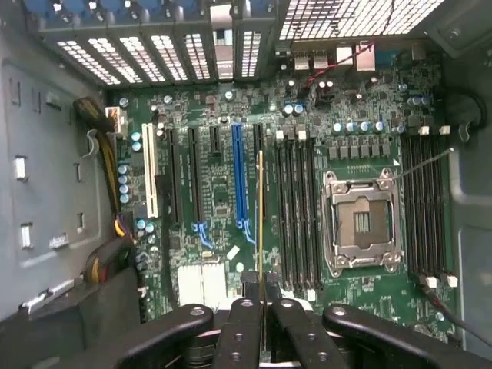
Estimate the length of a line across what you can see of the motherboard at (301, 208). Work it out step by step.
Physical size ≈ 30.8 cm
Edges: (135, 227), (448, 193)
Apparent size = sqrt((448 - 135)^2 + (227 - 193)^2) = 315 px
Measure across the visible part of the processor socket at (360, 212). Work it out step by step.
Physical size ≈ 8.4 cm
Edges: (358, 179), (364, 266)
Apparent size = sqrt((364 - 358)^2 + (266 - 179)^2) = 87 px
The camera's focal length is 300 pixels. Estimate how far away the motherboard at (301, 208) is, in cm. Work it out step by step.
Depth = focal length * physical size / apparent size = 300 * 30.8 / 315 = 29.3 cm
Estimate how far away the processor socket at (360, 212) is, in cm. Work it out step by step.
Depth = focal length * physical size / apparent size = 300 * 8.4 / 87 = 29.0 cm
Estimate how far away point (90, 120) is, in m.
0.224
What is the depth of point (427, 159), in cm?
29.5
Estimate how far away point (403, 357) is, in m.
0.083
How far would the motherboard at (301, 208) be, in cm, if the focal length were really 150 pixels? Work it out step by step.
Depth = focal length * physical size / apparent size = 150 * 30.8 / 315 = 14.7 cm
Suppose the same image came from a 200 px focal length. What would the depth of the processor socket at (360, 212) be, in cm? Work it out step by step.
Depth = focal length * physical size / apparent size = 200 * 8.4 / 87 = 19.3 cm
